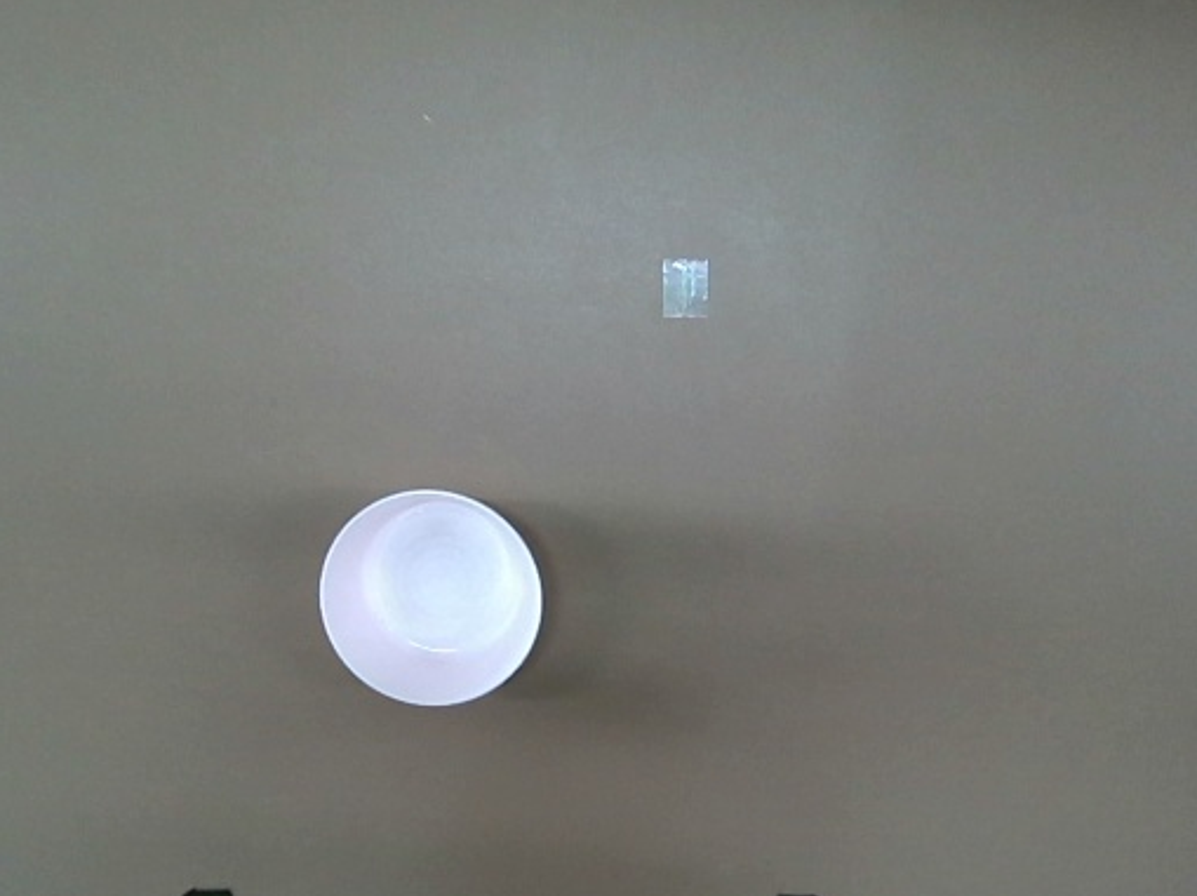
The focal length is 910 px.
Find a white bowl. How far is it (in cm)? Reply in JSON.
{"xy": [431, 600], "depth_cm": 53.7}
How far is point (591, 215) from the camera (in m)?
0.48
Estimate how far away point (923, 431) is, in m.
0.51
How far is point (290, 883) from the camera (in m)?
0.59
